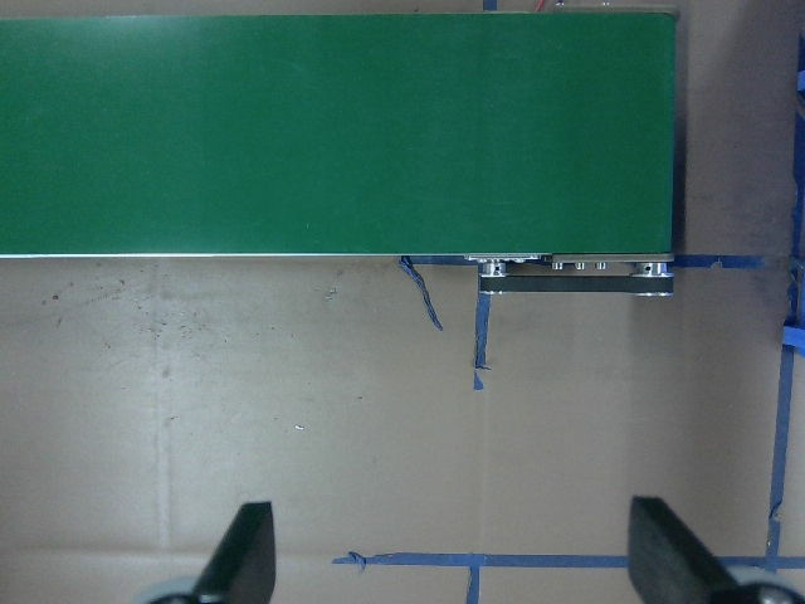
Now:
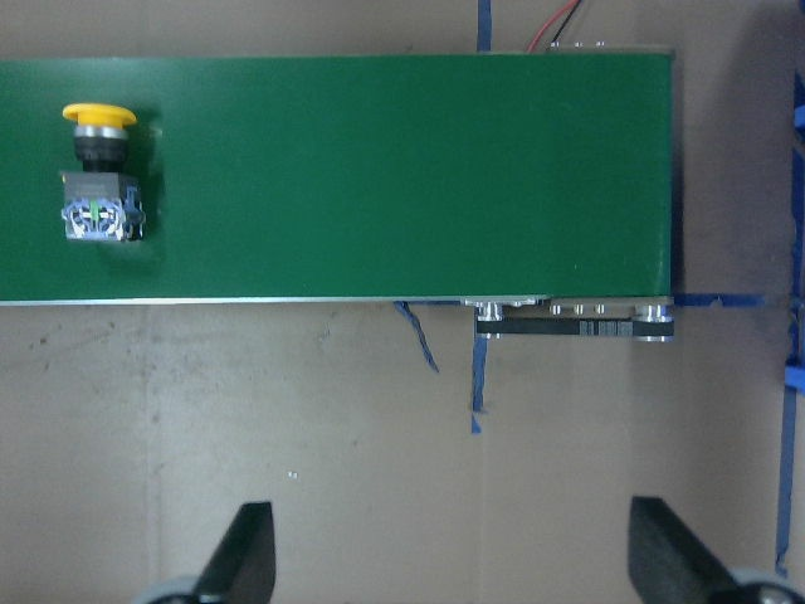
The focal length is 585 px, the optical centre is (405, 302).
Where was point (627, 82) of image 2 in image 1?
[632, 40]
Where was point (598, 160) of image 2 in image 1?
[602, 118]
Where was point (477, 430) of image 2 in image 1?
[479, 386]
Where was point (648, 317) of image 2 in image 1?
[648, 274]
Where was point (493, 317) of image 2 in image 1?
[497, 274]
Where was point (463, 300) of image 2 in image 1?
[468, 256]
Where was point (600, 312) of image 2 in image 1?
[602, 269]
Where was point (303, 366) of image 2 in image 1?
[310, 323]
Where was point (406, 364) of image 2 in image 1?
[411, 321]
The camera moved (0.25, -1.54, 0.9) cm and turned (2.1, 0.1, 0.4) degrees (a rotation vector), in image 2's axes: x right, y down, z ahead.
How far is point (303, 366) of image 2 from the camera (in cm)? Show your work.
In image 1: (310, 323)
Lens distortion: small
With the camera's turn undone = (310, 323) rotated by (-2.1, -0.1, -0.4) degrees = (309, 345)
Parallax in y = 345 - 366 = -21 px
Pixels from centre = 345 - 302 = 43 px
Depth = (focal length * move down - pixels from centre * move ahead) / parallax = (585 * (-1.54) - 43 * 0.9) / (-21) = (-900.9 - 38.7) / (-21) = -939.6 / (-21) = 44.7 cm
